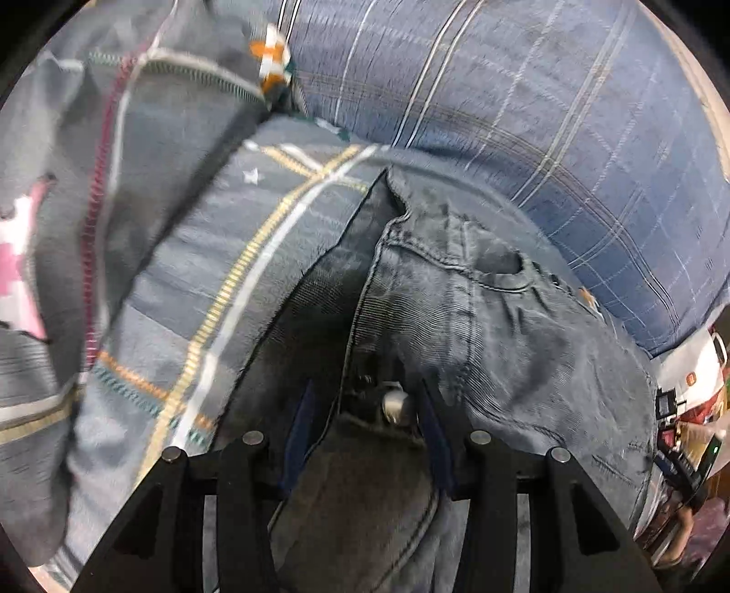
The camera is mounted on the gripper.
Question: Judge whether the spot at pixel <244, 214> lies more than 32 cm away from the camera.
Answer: nope

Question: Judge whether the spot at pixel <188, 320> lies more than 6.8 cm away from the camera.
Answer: yep

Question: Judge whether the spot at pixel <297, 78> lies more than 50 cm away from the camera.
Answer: nope

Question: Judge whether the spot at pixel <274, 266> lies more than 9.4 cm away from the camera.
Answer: yep

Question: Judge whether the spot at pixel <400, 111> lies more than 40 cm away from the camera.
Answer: nope

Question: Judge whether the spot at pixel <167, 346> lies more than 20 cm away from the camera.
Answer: nope

